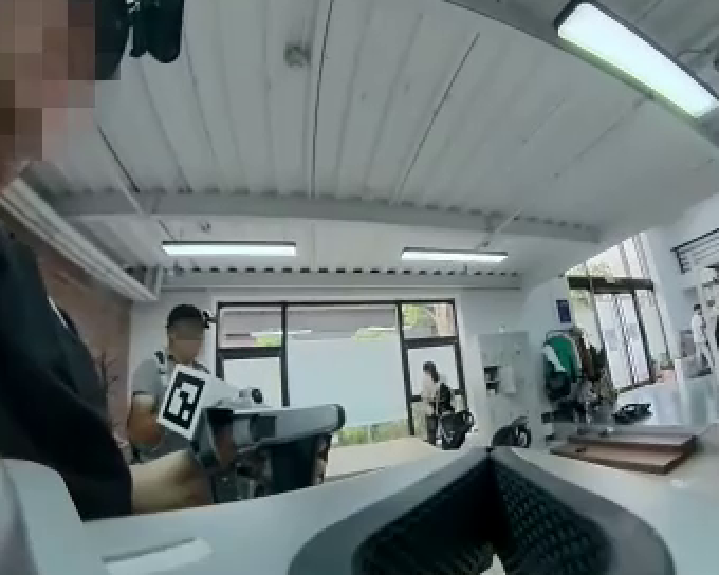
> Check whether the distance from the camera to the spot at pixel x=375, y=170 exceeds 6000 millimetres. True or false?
False
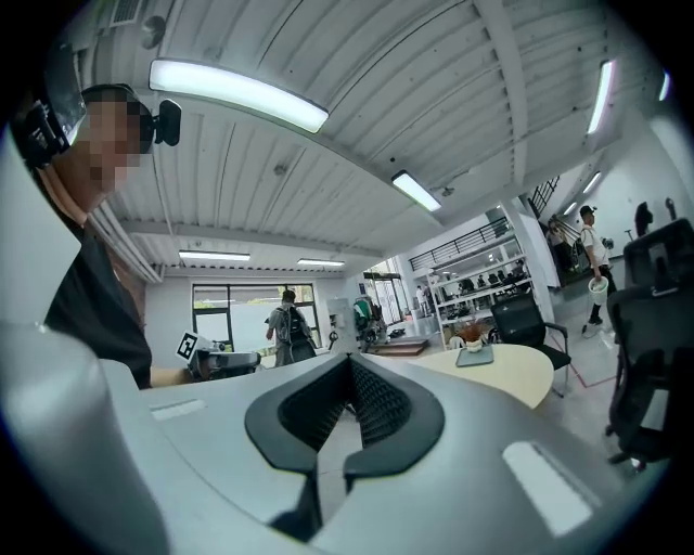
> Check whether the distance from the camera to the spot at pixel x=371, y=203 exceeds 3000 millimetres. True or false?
False
